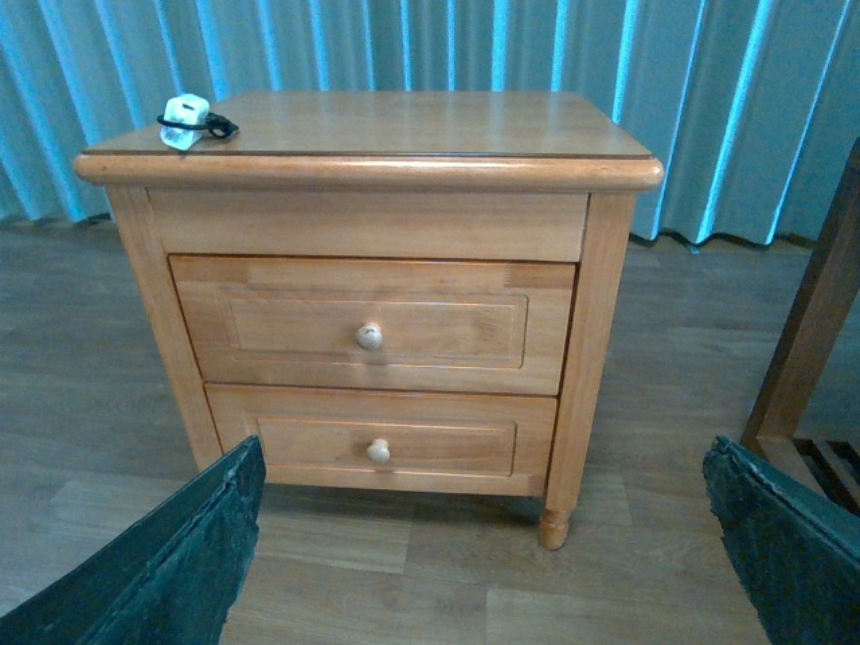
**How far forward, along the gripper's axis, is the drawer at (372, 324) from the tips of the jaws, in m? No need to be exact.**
0.37 m.

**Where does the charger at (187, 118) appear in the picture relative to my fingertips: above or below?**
Above.

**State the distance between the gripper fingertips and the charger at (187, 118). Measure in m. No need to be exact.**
0.42 m.

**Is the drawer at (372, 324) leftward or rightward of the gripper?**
Left.

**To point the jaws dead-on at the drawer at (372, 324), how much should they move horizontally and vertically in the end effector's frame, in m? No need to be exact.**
Left: 0.06 m / down: 0.18 m.

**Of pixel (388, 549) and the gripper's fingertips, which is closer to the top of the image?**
The gripper's fingertips.

